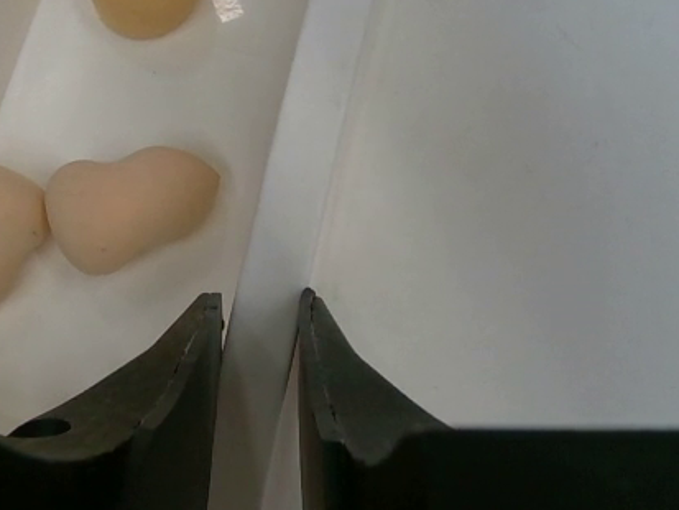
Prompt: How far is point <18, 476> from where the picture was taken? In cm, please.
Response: 4.1 centimetres.

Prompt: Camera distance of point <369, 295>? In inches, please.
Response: 8.5 inches.

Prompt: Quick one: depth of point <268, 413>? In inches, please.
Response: 5.6 inches.

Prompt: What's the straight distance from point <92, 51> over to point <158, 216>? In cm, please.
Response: 7.5 centimetres.

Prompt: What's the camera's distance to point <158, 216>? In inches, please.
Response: 8.1 inches.

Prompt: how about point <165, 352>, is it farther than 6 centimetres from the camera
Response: Yes.

